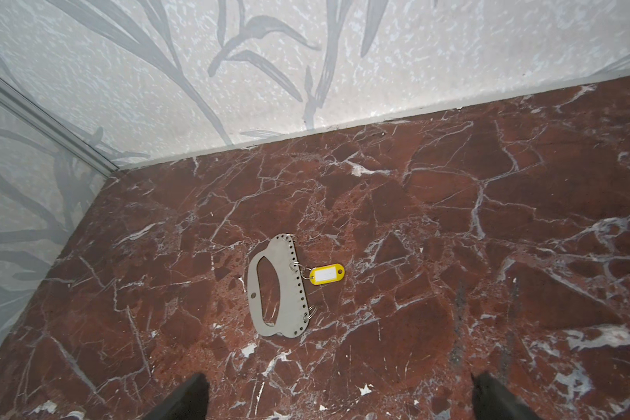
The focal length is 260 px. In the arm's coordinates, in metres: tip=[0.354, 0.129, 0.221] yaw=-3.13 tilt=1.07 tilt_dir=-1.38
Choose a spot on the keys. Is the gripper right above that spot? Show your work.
Keys: at (292, 290)
Where the gripper would land: (400, 404)
Error right in the image ~ -0.129 m
Error up in the image ~ 0.126 m
Image right, in the arm's axes = (cos(yaw), sin(yaw)) = (cos(-3.13), sin(-3.13)) = (-1.000, -0.012)
Image up, in the arm's axes = (-sin(yaw), cos(yaw)) = (0.012, -1.000)
Move = error right * image right + error up * image up = -0.129 * (-1.000, -0.012) + 0.126 * (0.012, -1.000) = (0.131, -0.124) m
Target = tip + move = (0.354, 0.129) + (0.131, -0.124) = (0.485, 0.005) m
Length of the move = sqrt(0.131**2 + (-0.124)**2) = 0.180 m
Lined up (within 0.02 m)? 0.180 >= 0.02, so no
